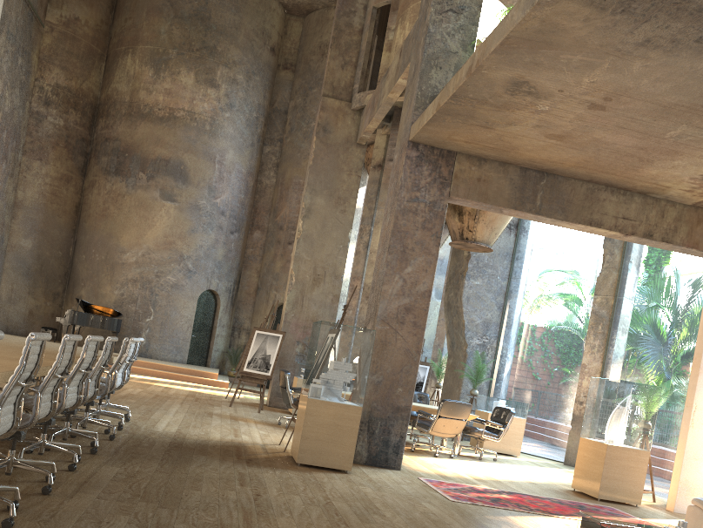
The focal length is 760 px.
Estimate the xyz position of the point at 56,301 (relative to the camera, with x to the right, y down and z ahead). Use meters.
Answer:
(-8.72, 1.13, 22.67)

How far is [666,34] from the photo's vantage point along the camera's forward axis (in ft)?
18.9

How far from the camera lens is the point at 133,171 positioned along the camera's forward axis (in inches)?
871

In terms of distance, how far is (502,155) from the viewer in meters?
9.20

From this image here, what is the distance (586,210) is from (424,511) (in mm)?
4773

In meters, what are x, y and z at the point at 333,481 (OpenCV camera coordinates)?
(-0.17, 2.09, 7.19)

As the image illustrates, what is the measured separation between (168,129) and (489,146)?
593 inches

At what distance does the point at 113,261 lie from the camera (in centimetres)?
2182

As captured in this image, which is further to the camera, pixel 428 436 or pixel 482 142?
pixel 428 436

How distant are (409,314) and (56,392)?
4820 mm

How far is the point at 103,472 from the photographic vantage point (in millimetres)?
5675

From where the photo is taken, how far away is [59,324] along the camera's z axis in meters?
22.9

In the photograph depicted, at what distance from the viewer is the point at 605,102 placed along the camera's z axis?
281 inches

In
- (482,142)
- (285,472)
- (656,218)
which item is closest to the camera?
(285,472)

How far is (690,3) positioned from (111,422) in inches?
277

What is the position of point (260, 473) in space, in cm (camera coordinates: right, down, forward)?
(-85, 193, 691)

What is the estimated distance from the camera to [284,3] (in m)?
24.5

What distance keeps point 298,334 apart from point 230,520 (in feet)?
36.0

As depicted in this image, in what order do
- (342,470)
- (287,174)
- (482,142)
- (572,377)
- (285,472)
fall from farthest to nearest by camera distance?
(572,377) > (287,174) > (482,142) > (342,470) > (285,472)

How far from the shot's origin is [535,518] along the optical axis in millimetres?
7038

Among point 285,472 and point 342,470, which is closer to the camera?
point 285,472

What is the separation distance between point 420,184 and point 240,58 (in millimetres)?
15323

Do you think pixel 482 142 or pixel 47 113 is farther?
pixel 47 113
